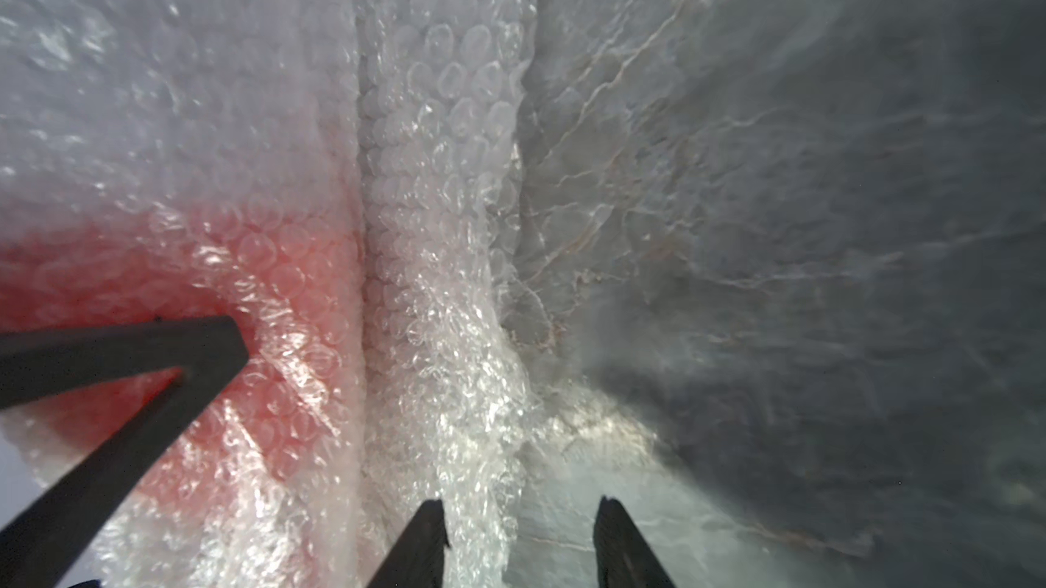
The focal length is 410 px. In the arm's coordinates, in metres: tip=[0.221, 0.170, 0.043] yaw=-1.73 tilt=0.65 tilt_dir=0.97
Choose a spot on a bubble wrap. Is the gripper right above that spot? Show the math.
Bubble wrap: at (109, 147)
Where the gripper would land: (580, 459)
Offset right in the picture ~ -0.068 m
Offset up in the picture ~ 0.078 m
Picture right, in the arm's axes = (cos(yaw), sin(yaw)) = (cos(-1.73), sin(-1.73)) = (-0.159, -0.987)
Picture up, in the arm's axes = (-sin(yaw), cos(yaw)) = (0.987, -0.159)
Move = offset right * picture right + offset up * picture up = -0.068 * (-0.159, -0.987) + 0.078 * (0.987, -0.159) = (0.088, 0.055) m
New position = tip + move = (0.221, 0.170) + (0.088, 0.055) = (0.309, 0.225) m
Length of the move = sqrt(0.088**2 + 0.055**2) = 0.104 m
Lined up (within 0.02 m)? 0.104 >= 0.02, so no
